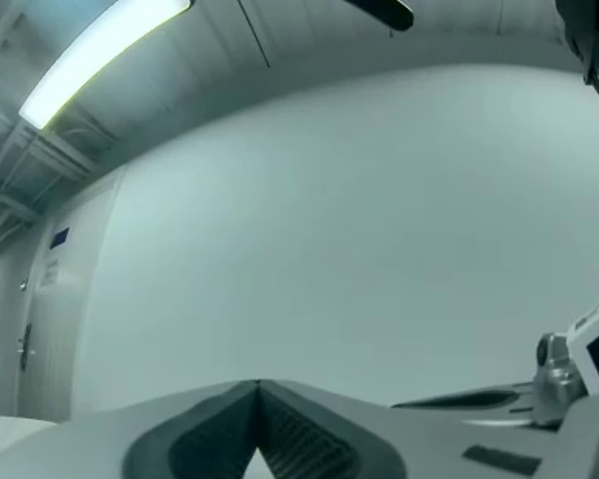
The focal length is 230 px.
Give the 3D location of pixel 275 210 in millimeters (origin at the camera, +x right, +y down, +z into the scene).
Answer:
(-70, -88, 697)

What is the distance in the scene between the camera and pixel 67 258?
3.077ft

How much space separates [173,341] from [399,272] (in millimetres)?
648

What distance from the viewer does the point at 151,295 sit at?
2.215ft

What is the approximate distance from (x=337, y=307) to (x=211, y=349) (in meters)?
0.348

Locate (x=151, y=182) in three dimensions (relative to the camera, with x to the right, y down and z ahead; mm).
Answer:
(-671, -285, 946)

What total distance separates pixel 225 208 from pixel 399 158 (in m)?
0.556

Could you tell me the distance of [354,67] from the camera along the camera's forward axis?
92.9cm

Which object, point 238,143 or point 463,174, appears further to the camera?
point 238,143

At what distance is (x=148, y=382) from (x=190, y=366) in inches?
7.05

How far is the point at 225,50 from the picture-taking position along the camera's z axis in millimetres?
1020

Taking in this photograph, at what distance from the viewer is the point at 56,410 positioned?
1.785 feet

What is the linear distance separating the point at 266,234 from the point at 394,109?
620mm

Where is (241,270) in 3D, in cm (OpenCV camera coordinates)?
(-16.1, 8.6, 63.7)

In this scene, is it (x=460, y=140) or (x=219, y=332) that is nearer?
(x=219, y=332)

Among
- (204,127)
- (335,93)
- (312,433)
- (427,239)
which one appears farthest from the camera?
(204,127)

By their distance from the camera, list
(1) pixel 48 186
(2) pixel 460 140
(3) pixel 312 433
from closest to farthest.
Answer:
(3) pixel 312 433, (2) pixel 460 140, (1) pixel 48 186

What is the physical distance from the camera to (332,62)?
3.225 feet

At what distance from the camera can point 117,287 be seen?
2.404 feet

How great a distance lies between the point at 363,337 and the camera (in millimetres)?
497

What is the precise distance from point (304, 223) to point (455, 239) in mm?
384

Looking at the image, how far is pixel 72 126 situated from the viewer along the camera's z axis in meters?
1.067

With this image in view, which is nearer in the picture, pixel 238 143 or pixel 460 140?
pixel 460 140
